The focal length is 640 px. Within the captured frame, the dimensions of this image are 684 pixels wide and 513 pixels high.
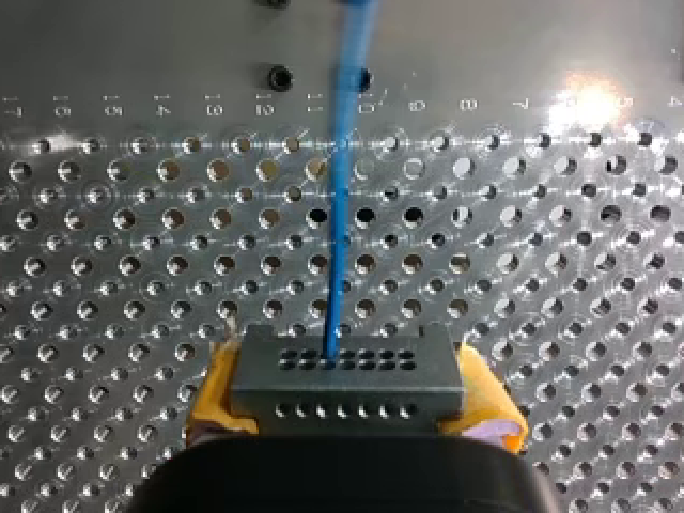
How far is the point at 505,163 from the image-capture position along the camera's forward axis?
0.26m

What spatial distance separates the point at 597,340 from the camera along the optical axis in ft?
0.92

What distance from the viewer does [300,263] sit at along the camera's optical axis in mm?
272

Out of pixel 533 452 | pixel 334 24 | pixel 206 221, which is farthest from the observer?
pixel 533 452

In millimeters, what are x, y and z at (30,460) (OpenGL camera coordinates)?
(-145, -95, -298)

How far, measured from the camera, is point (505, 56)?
0.822 ft

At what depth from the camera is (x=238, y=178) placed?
0.26 meters

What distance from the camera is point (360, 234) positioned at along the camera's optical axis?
10.59 inches

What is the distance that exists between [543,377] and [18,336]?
0.23 metres

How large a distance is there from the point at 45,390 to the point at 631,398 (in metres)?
0.26

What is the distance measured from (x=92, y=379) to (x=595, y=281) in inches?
8.81

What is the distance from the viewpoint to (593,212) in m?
0.27

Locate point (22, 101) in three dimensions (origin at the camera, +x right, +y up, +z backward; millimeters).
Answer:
(-126, 61, -256)

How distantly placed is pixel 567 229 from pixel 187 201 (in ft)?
0.52

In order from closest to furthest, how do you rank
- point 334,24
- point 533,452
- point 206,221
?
point 334,24 → point 206,221 → point 533,452

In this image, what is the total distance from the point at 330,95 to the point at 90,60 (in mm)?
93

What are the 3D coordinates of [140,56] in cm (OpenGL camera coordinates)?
(-7.8, 7.7, -25.1)

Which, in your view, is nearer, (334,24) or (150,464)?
(334,24)

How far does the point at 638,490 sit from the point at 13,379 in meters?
0.29

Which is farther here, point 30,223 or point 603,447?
point 603,447

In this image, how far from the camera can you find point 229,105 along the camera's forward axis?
10.07 inches

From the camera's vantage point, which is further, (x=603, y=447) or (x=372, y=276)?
(x=603, y=447)

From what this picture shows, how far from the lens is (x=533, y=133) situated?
10.15 inches
